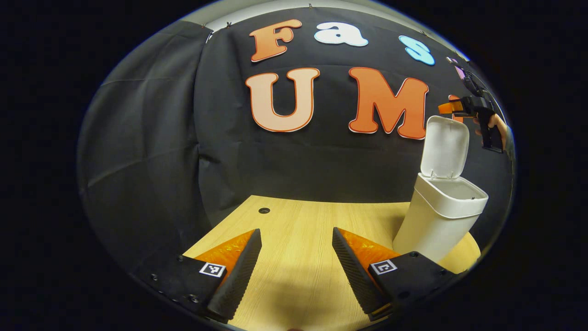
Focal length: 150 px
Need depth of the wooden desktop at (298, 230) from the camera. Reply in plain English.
Roughly 20.1 inches from the viewpoint.
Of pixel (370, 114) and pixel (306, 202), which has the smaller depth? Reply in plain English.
That would be pixel (370, 114).
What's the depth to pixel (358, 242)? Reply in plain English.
About 4.2 inches.
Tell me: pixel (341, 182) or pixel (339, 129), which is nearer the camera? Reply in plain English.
It looks like pixel (339, 129) is nearer.
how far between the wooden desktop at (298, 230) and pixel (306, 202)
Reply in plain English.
Best guess: 8.5 inches.
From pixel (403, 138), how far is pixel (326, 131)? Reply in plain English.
Just about 13.1 inches.
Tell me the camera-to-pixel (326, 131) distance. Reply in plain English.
Somewhere near 21.6 inches.
